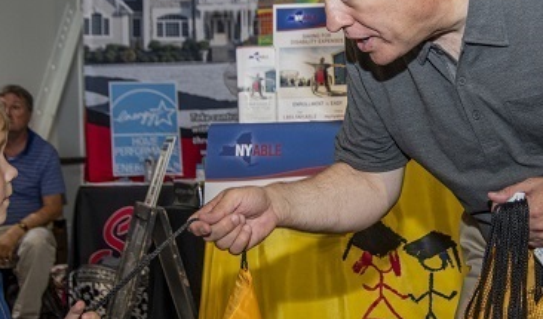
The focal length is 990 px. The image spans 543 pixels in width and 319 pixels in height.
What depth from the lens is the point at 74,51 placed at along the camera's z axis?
25.8 ft

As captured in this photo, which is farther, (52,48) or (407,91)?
(52,48)

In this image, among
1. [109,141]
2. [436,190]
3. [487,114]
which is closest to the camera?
[487,114]

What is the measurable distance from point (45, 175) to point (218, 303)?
9.60ft

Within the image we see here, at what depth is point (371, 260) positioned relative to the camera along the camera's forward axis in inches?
137

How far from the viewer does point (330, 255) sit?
350cm

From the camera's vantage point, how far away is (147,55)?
23.6 ft

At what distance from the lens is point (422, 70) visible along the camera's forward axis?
213cm

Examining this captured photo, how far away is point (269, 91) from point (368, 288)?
0.85m

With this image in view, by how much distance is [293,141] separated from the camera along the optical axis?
11.8 ft

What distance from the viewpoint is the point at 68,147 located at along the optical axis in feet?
25.8

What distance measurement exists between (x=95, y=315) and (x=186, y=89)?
5324 millimetres

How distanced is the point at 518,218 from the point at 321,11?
6.31 feet

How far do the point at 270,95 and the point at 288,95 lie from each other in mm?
69

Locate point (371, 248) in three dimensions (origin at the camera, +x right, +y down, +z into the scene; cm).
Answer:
(35, 31, 349)

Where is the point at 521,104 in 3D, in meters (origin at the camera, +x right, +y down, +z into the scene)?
(0.50, -0.11, 1.99)

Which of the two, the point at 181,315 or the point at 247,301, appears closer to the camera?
the point at 247,301

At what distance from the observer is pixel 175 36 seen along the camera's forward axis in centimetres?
720

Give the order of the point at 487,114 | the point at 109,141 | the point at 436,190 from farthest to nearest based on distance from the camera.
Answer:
the point at 109,141 → the point at 436,190 → the point at 487,114

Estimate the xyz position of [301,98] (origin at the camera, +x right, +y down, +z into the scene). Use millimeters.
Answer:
(116, -232, 3750)

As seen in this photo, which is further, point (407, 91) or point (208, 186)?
point (208, 186)

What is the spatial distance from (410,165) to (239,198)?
4.93 feet

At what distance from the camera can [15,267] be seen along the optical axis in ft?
18.6
